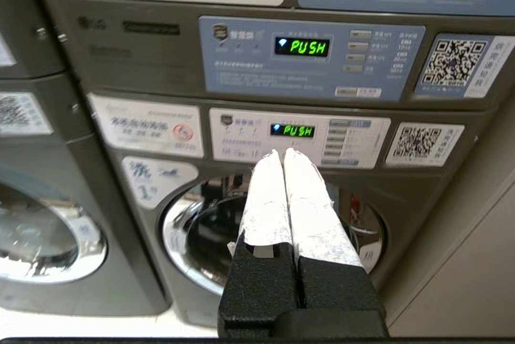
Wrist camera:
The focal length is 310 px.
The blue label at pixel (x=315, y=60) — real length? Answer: 0.279m
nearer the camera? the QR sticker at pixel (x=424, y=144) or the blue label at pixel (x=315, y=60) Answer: The blue label
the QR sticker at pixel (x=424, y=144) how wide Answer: 0.105m
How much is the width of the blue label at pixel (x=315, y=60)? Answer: 0.102m
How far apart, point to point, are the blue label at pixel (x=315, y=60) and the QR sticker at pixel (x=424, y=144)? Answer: 0.241m
